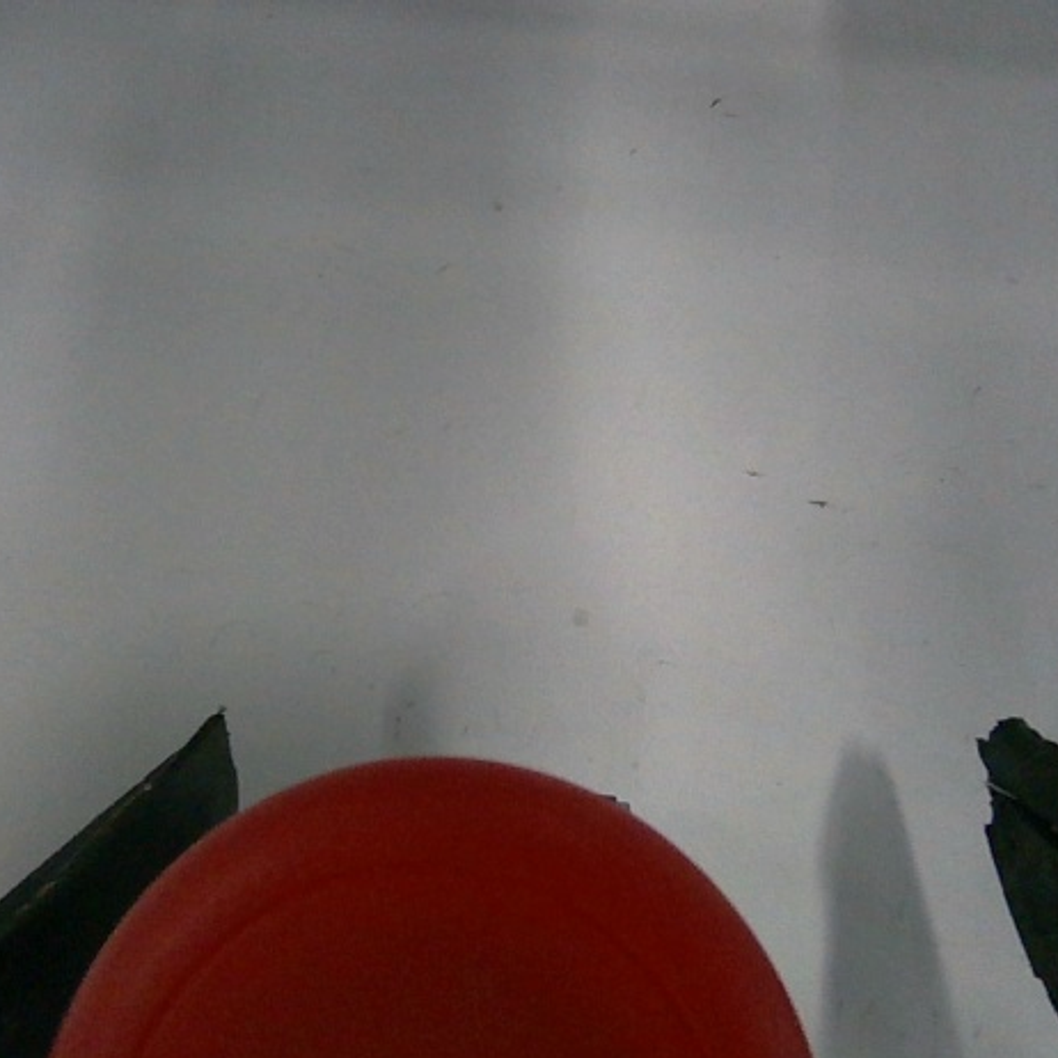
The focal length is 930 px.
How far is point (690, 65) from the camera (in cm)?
15.2
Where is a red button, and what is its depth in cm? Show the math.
Location: (406, 928)
Edges: (120, 928), (747, 928)
Span in the image = 747 - 120 = 627 px
Actual span ≈ 4.3 cm
Depth = focal length × actual span / span in the image = 930 × 4.3 / 627 = 6.4 cm
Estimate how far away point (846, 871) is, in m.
0.12
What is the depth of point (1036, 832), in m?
0.09
